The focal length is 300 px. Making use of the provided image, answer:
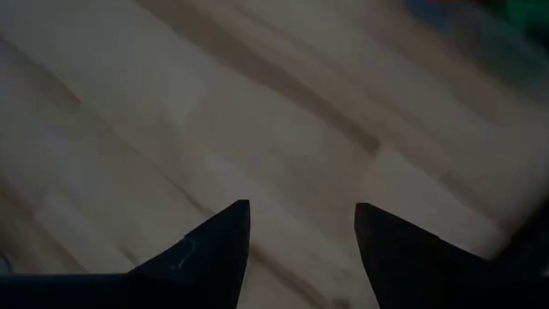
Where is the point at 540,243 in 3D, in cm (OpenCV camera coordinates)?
(18.8, 6.3, 20.6)

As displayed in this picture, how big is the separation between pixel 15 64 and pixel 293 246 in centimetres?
34.4

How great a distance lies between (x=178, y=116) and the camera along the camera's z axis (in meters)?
0.278

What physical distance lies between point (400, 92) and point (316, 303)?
0.188 meters

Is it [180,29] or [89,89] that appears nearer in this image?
[180,29]

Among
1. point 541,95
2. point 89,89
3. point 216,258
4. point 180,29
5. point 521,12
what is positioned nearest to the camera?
point 216,258

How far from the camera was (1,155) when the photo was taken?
0.323 metres

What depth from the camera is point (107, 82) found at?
294 mm

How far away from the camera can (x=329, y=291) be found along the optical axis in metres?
0.249

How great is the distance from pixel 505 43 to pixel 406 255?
0.232 meters

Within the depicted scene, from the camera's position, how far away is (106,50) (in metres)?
0.294

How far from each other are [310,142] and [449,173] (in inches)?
4.38

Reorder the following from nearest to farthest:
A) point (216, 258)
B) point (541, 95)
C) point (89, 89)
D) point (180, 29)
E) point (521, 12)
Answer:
point (216, 258)
point (521, 12)
point (541, 95)
point (180, 29)
point (89, 89)

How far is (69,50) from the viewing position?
30.3cm

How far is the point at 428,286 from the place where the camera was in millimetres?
62

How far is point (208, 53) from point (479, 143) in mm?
236

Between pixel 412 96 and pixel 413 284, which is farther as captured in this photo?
pixel 412 96

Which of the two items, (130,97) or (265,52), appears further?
(130,97)

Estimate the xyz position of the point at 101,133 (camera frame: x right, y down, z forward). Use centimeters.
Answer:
(-17.0, -2.1, 29.6)

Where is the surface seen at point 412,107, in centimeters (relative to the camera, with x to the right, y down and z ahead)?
(10.9, -3.7, 23.5)

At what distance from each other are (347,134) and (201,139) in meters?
0.129

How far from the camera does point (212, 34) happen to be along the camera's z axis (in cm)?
27.1

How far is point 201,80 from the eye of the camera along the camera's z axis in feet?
0.896
